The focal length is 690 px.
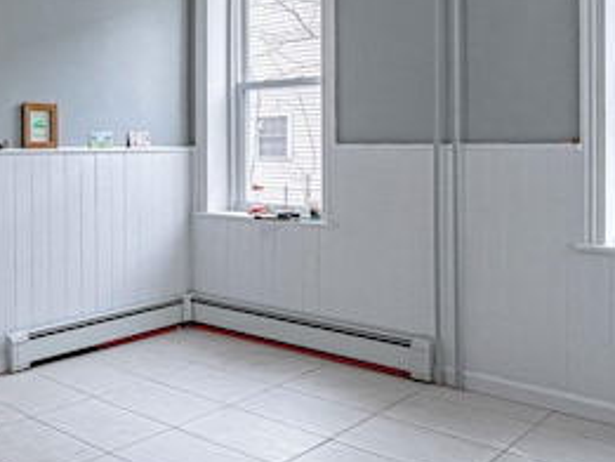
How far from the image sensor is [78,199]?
3949 mm

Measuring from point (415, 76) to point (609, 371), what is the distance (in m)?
1.60

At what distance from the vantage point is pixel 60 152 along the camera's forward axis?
150 inches

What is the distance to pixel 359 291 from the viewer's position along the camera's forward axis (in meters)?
3.84

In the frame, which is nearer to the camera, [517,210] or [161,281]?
[517,210]

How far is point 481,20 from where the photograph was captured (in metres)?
3.22

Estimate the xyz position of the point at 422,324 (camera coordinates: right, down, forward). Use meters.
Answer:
(0.58, 0.45, 3.60)

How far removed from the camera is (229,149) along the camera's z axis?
4648 millimetres

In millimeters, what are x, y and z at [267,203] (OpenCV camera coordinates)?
(-268, -192, 4507)

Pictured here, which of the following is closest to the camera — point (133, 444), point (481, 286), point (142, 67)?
point (133, 444)

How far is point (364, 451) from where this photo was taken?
2819 mm

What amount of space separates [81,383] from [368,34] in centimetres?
234

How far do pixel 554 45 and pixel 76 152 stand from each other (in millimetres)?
2599

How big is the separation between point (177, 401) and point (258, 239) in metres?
1.25

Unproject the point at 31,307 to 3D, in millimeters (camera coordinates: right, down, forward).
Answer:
(-1505, 402, 3786)

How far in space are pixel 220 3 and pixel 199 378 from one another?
2423 millimetres

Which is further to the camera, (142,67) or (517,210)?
(142,67)

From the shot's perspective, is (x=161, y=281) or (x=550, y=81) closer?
(x=550, y=81)

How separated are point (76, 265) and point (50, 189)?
47 centimetres

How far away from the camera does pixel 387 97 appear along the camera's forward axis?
11.9 feet

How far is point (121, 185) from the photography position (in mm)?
4178

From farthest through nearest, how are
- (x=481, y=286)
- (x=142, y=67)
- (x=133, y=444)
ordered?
1. (x=142, y=67)
2. (x=481, y=286)
3. (x=133, y=444)

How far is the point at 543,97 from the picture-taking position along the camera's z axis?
10.2 feet
